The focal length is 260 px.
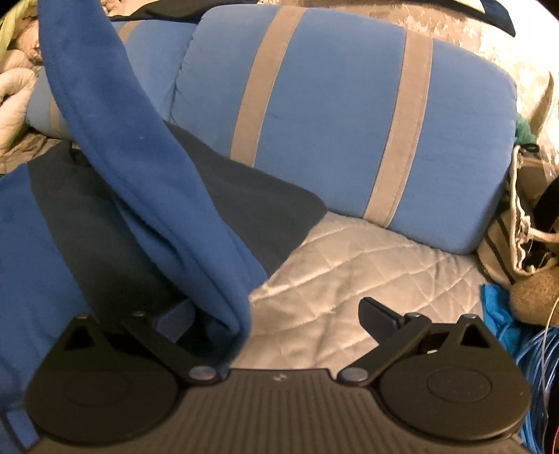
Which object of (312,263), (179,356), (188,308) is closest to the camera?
(179,356)

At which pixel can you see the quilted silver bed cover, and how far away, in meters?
[349, 272], 0.271 meters

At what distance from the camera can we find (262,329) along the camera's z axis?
22.1cm

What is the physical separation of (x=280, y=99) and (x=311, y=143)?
7.8 centimetres

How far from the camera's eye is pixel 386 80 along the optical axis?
0.919ft

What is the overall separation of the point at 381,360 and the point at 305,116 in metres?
0.332

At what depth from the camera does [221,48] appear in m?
0.335

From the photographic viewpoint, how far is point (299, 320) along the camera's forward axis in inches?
9.03

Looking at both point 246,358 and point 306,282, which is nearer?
point 246,358

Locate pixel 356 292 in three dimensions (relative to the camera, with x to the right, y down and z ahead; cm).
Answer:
(7.9, 5.7, 25.2)

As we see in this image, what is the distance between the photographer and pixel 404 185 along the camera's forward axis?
318mm

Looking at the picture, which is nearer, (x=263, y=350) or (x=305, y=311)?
(x=263, y=350)

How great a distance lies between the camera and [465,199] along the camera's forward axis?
294mm

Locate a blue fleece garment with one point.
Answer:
(140, 157)

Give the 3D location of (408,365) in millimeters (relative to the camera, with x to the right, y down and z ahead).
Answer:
(34, 34, 55)

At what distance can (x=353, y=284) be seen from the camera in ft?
0.851

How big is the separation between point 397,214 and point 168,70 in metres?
0.464

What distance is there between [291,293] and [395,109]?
0.871ft

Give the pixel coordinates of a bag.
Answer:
[517,224]

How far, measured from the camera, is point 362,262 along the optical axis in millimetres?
281
